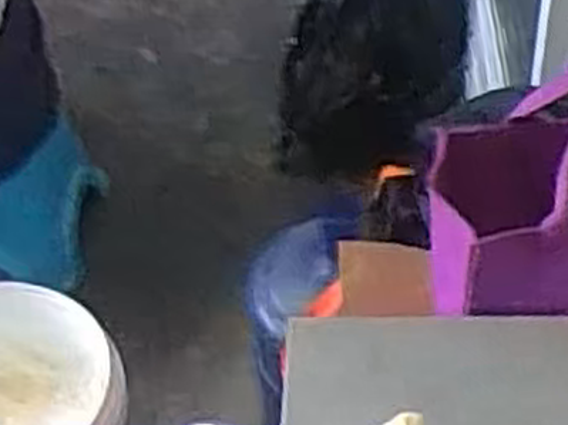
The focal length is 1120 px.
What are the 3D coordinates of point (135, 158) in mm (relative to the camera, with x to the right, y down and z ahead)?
(-261, -98, 2047)

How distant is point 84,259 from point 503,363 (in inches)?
48.69

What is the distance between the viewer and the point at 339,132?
1.944 meters

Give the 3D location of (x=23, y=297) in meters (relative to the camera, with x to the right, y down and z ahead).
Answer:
(-0.303, 0.100, 1.372)

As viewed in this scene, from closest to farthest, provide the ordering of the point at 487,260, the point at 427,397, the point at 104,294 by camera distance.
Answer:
the point at 427,397 → the point at 487,260 → the point at 104,294

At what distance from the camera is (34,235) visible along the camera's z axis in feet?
6.042

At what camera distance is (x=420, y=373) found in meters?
0.716

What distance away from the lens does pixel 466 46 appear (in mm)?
1867

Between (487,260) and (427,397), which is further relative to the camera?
(487,260)

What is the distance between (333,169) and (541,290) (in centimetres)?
122.2

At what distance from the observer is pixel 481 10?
1.854 m

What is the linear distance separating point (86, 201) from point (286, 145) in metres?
0.365

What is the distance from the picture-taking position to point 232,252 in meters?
1.884

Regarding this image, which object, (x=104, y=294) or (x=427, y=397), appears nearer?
(x=427, y=397)

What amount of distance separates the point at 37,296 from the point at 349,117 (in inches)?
28.34

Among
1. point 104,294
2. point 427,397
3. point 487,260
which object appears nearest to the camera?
point 427,397

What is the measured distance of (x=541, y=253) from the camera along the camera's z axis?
0.772 m

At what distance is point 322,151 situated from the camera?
1989mm

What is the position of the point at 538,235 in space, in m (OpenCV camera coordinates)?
(0.178, 0.016, 0.766)

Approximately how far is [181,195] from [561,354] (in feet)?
4.397

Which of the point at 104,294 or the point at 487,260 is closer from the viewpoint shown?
the point at 487,260

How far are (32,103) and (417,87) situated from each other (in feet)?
2.013

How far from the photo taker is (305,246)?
51.25 inches
